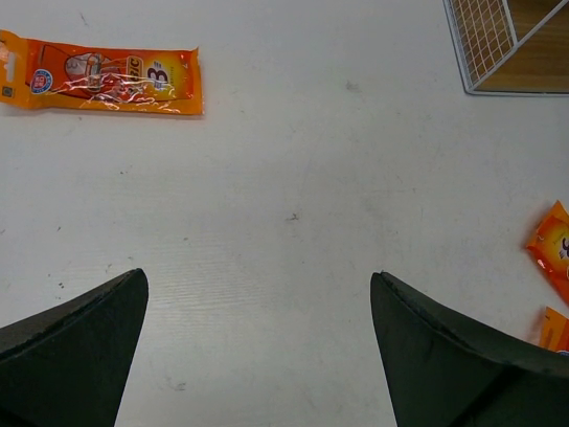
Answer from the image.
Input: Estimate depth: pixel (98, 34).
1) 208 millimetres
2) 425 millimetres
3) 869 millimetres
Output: 2
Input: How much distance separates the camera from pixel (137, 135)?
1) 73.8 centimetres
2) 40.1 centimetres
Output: 2
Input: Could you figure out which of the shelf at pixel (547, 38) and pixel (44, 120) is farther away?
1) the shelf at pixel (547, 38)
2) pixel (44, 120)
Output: 1
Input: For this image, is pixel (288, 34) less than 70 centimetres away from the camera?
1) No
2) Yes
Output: 2
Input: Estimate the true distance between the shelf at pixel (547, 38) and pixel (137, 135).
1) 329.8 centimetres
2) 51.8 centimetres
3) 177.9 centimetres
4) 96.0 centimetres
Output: 2
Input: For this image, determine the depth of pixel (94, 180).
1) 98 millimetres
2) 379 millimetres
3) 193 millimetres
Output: 2
